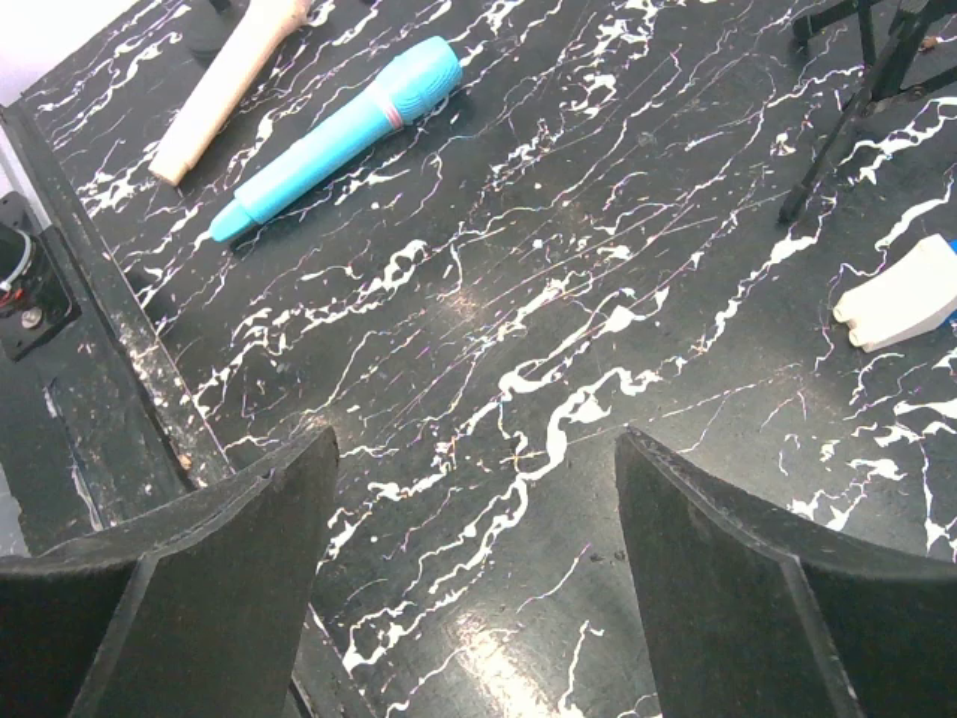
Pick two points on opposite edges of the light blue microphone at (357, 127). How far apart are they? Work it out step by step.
True size ≈ 23.5 cm
Edge pixels: (217, 240), (453, 51)
Size in the image = sqrt((453 - 217)^2 + (240 - 51)^2) = 302 px
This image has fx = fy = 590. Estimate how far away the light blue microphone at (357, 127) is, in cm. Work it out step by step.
Distance = focal length * true size / size in the image = 590 * 23.5 / 302 = 45.9 cm
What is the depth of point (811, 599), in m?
0.06
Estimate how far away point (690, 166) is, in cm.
39.2
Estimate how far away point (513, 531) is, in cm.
33.1
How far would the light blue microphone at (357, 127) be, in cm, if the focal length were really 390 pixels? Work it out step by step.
Distance = focal length * true size / size in the image = 390 * 23.5 / 302 = 30.3 cm
